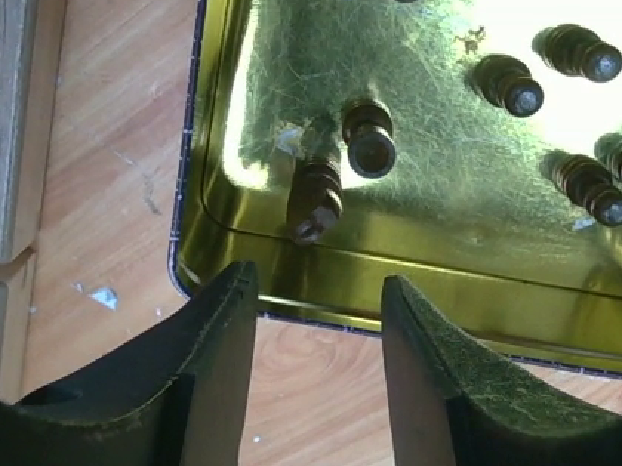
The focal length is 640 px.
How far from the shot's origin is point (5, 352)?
0.223 meters

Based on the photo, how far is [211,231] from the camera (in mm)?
209

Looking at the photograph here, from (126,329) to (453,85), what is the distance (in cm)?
14.9

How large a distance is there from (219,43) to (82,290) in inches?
4.37

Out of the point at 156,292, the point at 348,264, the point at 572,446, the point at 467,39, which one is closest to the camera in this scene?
the point at 572,446

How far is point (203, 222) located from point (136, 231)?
0.114ft

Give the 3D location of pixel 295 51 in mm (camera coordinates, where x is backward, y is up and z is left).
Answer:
(-196, 57, 5)

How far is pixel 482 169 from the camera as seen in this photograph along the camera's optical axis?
0.698 feet

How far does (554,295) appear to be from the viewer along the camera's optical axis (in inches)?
8.90

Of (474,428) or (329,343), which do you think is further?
(329,343)

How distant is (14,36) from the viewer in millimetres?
172

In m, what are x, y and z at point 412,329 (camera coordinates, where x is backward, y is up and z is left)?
(-0.101, -0.015, -0.016)

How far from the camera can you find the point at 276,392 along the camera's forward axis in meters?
0.257

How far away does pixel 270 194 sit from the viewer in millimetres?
217

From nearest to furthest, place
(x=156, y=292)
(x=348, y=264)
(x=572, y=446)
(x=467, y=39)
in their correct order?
(x=572, y=446)
(x=467, y=39)
(x=348, y=264)
(x=156, y=292)

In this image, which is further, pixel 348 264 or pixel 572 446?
pixel 348 264

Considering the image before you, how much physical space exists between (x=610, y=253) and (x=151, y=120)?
165 mm

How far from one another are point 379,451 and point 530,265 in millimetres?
103

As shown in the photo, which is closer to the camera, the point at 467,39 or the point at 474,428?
the point at 474,428

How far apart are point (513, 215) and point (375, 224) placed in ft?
0.156

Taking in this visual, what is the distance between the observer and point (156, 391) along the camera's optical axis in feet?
0.244

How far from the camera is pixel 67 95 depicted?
20.5 centimetres

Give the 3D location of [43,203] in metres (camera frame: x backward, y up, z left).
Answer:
(-0.222, 0.010, 0.093)
